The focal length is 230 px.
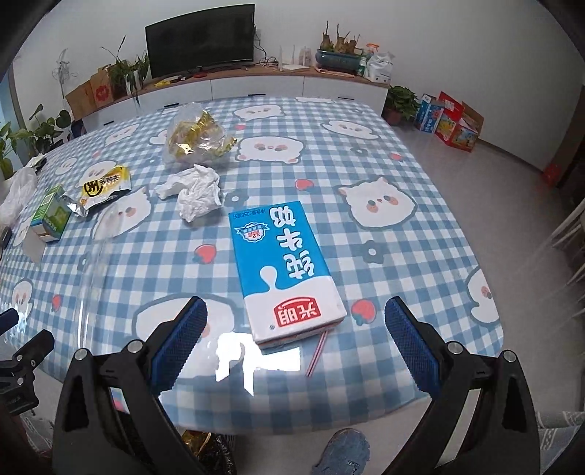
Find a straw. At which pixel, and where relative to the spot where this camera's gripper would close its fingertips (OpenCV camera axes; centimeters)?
(317,351), offset (1.4, 5.4, 3.4)

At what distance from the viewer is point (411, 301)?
0.192 meters

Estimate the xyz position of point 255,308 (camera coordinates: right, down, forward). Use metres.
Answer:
(-0.028, 0.046, 0.140)

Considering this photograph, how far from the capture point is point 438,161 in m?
1.310

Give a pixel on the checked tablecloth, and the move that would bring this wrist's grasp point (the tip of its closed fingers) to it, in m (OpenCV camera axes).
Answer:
(402, 256), offset (0.111, -0.017, 0.094)

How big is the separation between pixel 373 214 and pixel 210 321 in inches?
8.21

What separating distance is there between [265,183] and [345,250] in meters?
0.129

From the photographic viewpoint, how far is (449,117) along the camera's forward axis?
1.371 metres

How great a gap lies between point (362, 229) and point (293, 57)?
1526mm

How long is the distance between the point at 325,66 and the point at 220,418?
64.66 inches

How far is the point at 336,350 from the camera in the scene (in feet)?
0.538

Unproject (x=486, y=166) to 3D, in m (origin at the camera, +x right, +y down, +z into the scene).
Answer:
(1.734, -0.661, 1.463)

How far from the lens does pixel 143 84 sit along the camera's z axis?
1043 mm

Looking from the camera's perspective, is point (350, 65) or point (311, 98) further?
point (350, 65)

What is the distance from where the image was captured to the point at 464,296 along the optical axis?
0.197 metres

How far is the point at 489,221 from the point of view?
100.4 centimetres

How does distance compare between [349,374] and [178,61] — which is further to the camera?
[178,61]

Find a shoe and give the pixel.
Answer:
(342, 453)

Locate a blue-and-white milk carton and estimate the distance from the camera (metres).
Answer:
[282,267], 0.160 metres

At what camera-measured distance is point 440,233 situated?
0.248 meters

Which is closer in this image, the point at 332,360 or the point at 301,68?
the point at 332,360
